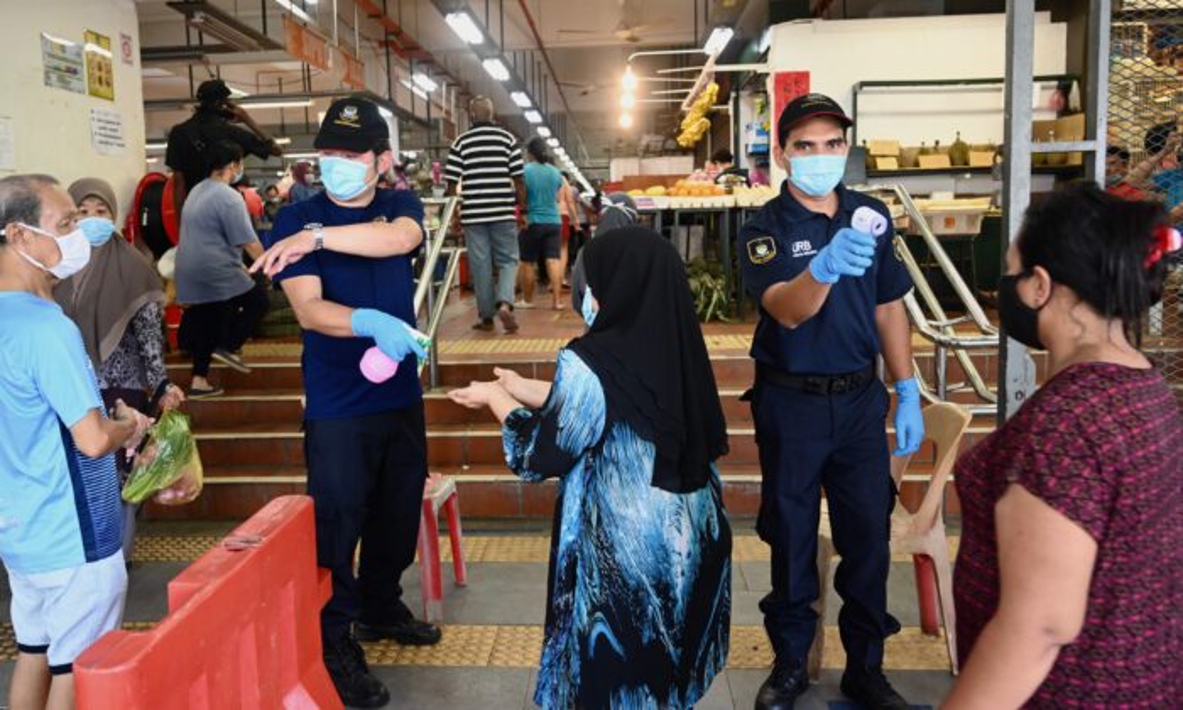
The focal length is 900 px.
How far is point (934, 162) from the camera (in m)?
8.617
